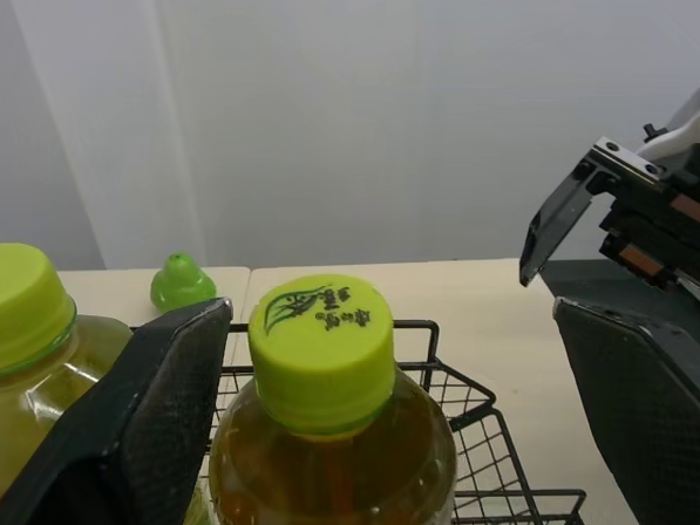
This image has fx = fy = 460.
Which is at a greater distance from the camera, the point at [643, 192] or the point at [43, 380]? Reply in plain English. Of the pair the point at [643, 192] and the point at [43, 380], the one farther out is the point at [643, 192].
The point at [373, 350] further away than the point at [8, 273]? No
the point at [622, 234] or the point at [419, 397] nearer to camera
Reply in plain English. For the point at [622, 234] versus the point at [419, 397], closer to the camera is the point at [419, 397].
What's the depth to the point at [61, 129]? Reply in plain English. The range from the camera to the point at [61, 129] is 671 mm.
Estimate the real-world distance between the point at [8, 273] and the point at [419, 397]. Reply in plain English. The direct distance between the point at [8, 273] and the point at [419, 397] works out to 104 mm.
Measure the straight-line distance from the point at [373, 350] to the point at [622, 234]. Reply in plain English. Measured in 3D, the distance from the point at [373, 350] to the point at [622, 234] is 179 mm.
